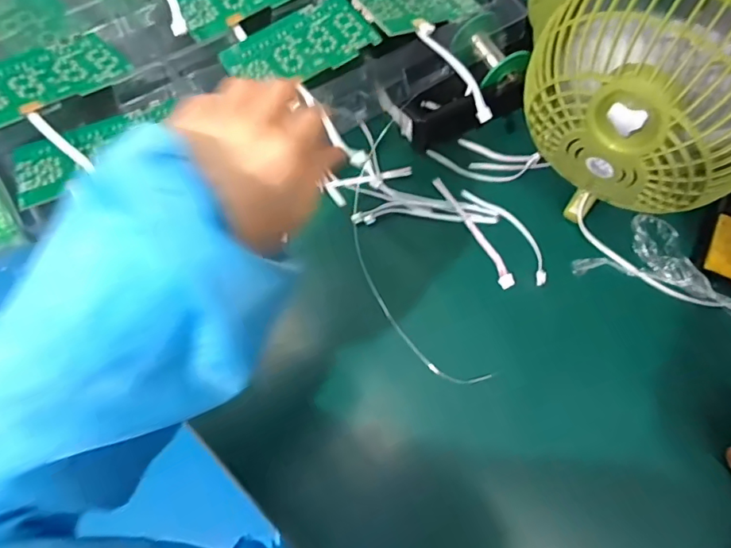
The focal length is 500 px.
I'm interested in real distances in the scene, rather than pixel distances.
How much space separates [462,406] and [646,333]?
18.4 centimetres

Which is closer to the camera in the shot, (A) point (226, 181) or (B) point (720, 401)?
(A) point (226, 181)

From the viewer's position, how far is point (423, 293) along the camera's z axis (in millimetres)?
474

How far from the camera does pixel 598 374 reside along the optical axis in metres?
0.450

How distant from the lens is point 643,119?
12.88 inches

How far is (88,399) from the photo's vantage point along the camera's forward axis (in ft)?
0.832

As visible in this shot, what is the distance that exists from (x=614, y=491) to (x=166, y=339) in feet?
1.245

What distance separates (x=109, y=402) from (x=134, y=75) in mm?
325

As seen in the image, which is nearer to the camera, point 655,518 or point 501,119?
point 655,518

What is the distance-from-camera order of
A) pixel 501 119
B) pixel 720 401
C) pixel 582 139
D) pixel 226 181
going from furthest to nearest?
1. pixel 501 119
2. pixel 720 401
3. pixel 582 139
4. pixel 226 181

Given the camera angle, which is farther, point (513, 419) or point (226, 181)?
point (513, 419)

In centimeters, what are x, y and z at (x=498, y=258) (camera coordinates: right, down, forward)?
(13.4, -1.7, 48.7)

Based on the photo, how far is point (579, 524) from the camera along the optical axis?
16.40 inches

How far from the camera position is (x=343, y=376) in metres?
0.457

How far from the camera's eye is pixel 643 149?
0.343 metres

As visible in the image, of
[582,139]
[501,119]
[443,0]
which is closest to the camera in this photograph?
[582,139]

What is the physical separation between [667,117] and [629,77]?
0.038m

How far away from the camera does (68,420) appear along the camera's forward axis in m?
0.251

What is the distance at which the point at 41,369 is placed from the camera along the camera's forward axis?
241 mm

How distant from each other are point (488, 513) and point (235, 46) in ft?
1.571

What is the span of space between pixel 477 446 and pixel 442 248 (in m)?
0.185

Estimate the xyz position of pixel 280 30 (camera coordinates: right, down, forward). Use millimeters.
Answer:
(-79, -234, 479)

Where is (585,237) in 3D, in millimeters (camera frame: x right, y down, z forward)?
(224, -37, 484)
